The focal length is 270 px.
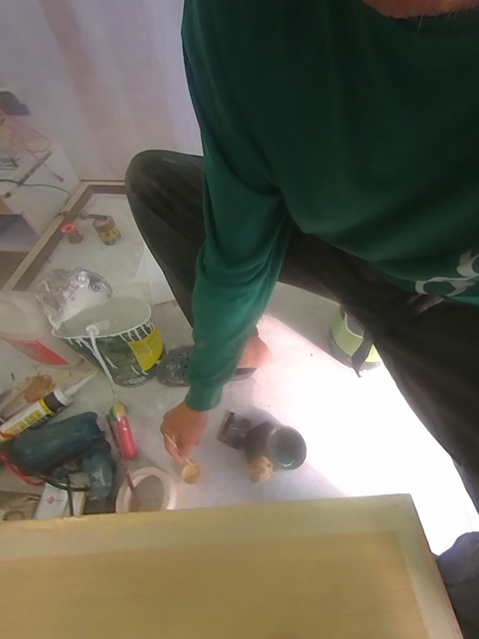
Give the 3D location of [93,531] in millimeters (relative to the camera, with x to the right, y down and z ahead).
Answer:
(-131, 191, 242)

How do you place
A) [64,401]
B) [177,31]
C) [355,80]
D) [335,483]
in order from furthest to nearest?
[177,31], [64,401], [335,483], [355,80]

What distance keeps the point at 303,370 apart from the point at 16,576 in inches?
23.88

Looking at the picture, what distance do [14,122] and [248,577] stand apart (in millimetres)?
1433

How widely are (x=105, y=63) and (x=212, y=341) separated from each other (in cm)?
107.0

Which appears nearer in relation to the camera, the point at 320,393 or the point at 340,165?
the point at 340,165

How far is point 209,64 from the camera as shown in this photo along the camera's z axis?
199mm

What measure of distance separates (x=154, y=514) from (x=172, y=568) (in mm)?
43

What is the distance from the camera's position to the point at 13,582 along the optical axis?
0.745ft

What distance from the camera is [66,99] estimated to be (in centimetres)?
106.5

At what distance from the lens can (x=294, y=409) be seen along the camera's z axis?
65.2cm

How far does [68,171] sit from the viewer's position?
115.0 cm

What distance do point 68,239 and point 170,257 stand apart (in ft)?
2.474

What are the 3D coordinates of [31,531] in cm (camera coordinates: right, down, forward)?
(-19.1, 19.5, 24.6)

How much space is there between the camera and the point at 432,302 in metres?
0.334

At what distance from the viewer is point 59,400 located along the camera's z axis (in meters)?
0.644

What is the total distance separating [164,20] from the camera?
802 millimetres

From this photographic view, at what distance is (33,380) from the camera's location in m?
0.699

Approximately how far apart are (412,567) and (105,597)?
0.845 feet

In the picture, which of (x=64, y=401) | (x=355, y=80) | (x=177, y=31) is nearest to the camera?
(x=355, y=80)

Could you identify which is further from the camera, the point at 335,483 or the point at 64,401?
the point at 64,401

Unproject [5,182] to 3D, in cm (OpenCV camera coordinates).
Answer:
(-78.1, -45.7, 89.6)

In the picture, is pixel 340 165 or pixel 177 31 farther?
pixel 177 31
